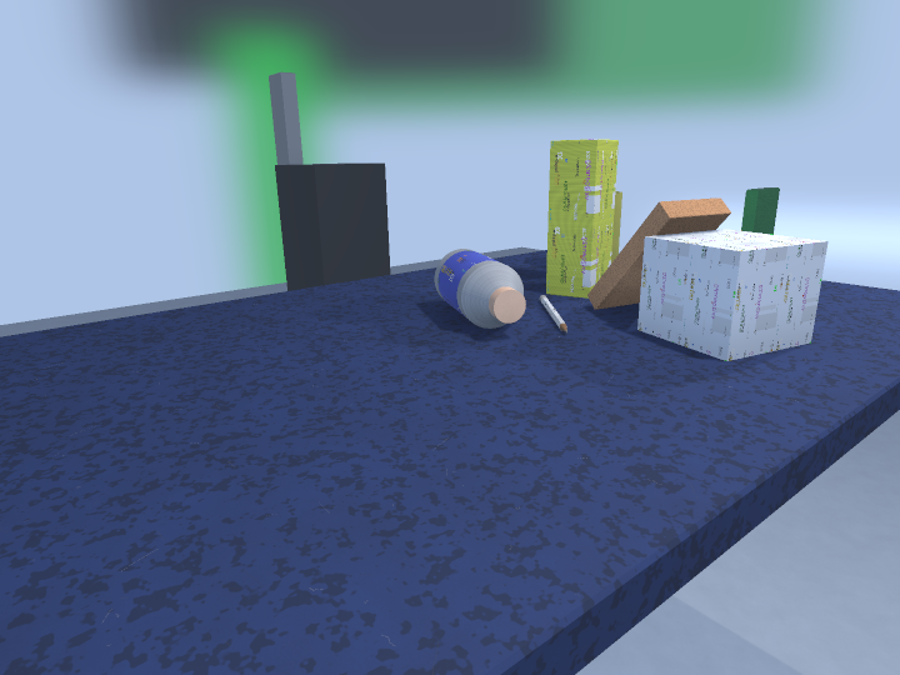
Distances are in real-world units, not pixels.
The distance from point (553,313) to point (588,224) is 12.6 centimeters.
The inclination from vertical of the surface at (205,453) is 90°.
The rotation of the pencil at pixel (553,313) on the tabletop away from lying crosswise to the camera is 89°.
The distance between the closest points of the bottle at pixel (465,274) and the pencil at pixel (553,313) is 3.5 centimeters.
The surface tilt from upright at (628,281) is 42°.
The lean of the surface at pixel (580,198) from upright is 0°.
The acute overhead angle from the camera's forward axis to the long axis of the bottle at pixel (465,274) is 16°.
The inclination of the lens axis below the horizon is 17°.
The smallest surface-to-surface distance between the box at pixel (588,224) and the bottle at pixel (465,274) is 7.9 centimeters.
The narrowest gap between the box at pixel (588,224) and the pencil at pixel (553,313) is 3.5 centimeters.
